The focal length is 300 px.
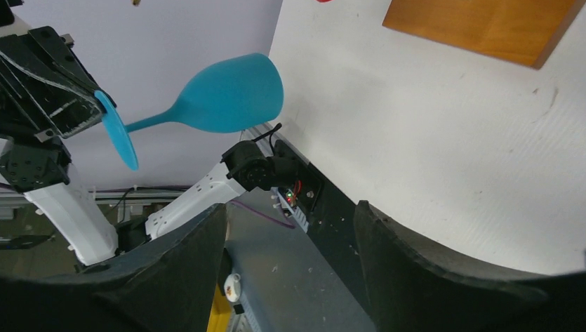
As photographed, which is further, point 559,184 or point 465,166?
point 465,166

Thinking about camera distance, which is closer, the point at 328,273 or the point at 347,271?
the point at 347,271

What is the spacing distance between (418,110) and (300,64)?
1.060 feet

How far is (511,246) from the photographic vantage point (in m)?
0.30

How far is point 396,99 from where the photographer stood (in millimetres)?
432

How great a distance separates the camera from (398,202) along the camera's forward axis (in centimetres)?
42.1

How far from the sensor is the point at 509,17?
295 mm

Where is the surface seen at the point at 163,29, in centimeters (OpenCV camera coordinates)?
(-28.9, -30.3, 67.4)

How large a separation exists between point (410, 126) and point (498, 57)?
5.10 inches

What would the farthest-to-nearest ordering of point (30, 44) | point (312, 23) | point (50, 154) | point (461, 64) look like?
point (312, 23)
point (50, 154)
point (461, 64)
point (30, 44)

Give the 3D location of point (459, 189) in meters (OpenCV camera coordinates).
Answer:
(0.193, 0.028, 0.349)

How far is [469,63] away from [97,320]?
1.326 feet

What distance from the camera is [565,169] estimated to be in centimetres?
26.9

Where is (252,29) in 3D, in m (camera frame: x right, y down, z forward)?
(-0.100, -0.340, 0.758)

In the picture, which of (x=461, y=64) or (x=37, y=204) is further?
(x=37, y=204)

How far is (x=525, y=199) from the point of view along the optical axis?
294 mm

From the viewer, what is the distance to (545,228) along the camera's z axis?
0.28 meters

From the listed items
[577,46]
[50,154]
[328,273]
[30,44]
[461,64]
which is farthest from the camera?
[328,273]

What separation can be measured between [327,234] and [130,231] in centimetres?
36.7

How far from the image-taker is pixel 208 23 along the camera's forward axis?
707mm

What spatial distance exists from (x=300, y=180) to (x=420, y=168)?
274 millimetres

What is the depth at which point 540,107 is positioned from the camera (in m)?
0.29

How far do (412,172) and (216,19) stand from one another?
576mm
